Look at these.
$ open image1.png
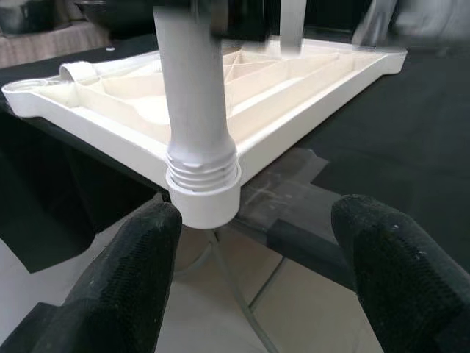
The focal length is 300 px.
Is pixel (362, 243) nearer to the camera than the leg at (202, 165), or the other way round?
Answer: pixel (362, 243)
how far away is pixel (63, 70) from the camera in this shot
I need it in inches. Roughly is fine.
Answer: 16
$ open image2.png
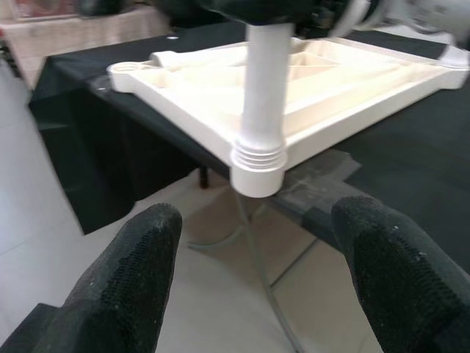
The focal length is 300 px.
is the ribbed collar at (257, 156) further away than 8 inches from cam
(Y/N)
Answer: Y
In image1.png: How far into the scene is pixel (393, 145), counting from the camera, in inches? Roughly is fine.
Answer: 12
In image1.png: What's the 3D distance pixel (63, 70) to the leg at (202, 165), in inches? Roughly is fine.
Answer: 13
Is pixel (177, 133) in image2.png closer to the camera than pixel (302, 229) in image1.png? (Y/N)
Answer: N
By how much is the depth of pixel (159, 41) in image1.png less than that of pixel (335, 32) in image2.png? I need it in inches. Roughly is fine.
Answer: 3
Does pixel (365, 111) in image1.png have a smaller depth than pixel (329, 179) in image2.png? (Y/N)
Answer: N
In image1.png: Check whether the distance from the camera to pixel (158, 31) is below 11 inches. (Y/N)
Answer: Y
